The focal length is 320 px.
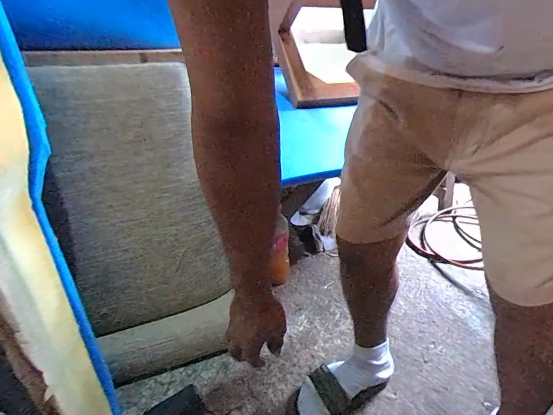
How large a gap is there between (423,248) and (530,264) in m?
0.737

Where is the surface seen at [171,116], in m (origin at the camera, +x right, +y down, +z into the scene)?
(-0.182, -0.162, 0.595)

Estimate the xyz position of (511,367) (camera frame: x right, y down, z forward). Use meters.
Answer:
(0.392, 0.267, 0.501)

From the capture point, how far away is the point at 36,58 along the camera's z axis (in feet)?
1.618

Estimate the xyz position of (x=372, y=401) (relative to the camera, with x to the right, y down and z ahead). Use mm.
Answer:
(212, 424, 691)

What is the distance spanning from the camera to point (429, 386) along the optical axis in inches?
28.24

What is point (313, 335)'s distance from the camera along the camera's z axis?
848 mm

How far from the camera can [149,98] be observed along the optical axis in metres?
0.575

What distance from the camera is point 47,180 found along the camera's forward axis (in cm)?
52.7

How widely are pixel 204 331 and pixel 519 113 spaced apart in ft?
2.415

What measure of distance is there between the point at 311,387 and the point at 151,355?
1.184 ft

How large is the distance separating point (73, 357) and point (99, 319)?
0.549ft

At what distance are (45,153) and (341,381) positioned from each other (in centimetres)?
67.6

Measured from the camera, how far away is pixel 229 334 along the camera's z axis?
0.805 m

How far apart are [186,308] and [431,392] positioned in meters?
0.596

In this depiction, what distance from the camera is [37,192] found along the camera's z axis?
0.514 m

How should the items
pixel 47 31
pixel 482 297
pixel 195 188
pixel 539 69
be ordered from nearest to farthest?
pixel 539 69
pixel 47 31
pixel 195 188
pixel 482 297

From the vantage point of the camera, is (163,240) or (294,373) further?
(294,373)

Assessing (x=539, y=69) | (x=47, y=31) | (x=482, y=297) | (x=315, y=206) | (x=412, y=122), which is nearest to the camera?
(x=539, y=69)

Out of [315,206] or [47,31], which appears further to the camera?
[315,206]

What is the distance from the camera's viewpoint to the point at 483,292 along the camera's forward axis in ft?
3.032

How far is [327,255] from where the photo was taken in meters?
1.104

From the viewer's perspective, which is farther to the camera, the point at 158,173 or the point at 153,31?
the point at 153,31
